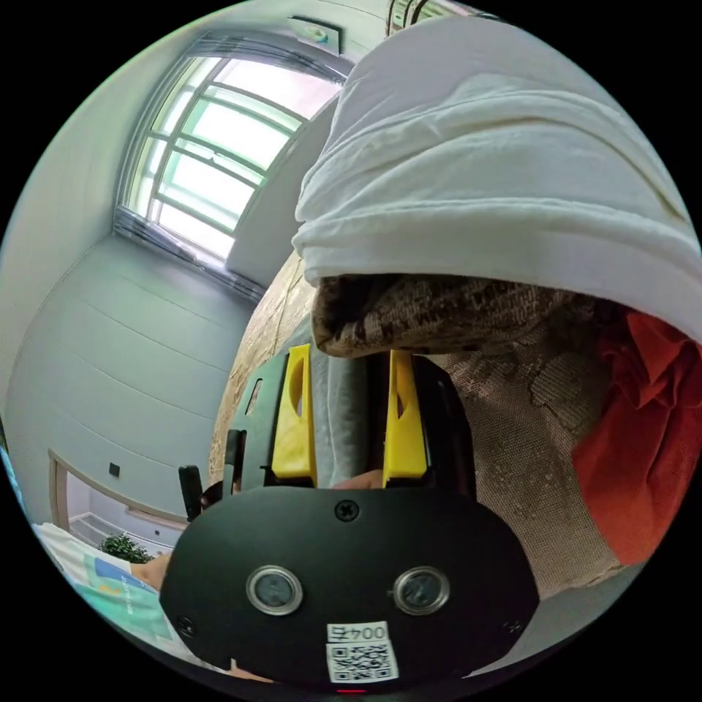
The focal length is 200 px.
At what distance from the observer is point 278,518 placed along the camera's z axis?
0.042 metres

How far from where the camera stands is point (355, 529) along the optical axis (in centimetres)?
4.1

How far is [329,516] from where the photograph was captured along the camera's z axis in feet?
0.142

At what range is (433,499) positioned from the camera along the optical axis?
4.5 centimetres

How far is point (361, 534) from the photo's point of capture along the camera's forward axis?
0.040 m

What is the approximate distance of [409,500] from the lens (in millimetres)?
46

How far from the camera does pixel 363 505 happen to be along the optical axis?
4.6 centimetres

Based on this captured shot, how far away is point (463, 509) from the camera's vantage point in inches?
1.68
